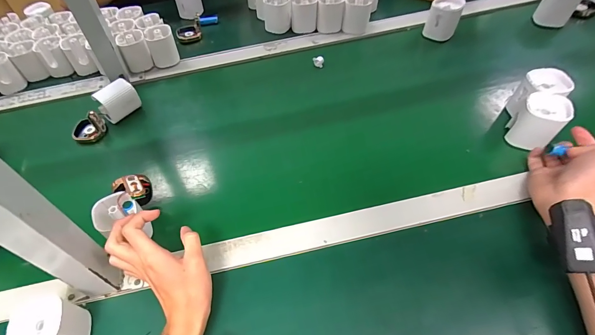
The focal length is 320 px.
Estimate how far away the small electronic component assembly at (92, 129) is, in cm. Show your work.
Endpoints: (102, 115), (76, 141)
Actual span ~ 6.6 cm
Span in pixels = sqrt((102 - 76)**2 + (141 - 115)**2) = 37 px
Distance from the camera = focal length * actual span / span in pixels = 320 * 6.6 / 37 = 57.1 cm
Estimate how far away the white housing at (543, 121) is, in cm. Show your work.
Endpoints: (557, 94), (524, 150)
Actual span ~ 9.5 cm
Span in pixels = sqrt((557 - 524)**2 + (150 - 94)**2) = 65 px
Distance from the camera = focal length * actual span / span in pixels = 320 * 9.5 / 65 = 46.8 cm
